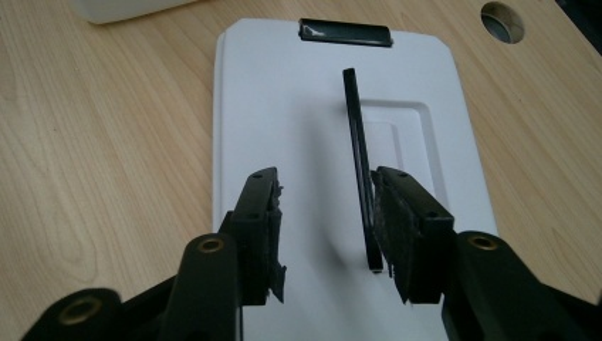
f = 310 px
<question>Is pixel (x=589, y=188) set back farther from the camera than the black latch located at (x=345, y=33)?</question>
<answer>yep</answer>
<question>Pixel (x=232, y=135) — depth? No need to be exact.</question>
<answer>18 cm</answer>
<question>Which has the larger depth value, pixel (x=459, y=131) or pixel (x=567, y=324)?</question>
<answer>pixel (x=459, y=131)</answer>
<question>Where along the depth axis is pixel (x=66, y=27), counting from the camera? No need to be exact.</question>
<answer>21 cm</answer>
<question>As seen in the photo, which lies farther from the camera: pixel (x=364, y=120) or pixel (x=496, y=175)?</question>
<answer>pixel (x=496, y=175)</answer>
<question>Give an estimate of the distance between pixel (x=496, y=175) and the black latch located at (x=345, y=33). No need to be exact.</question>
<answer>16 cm</answer>
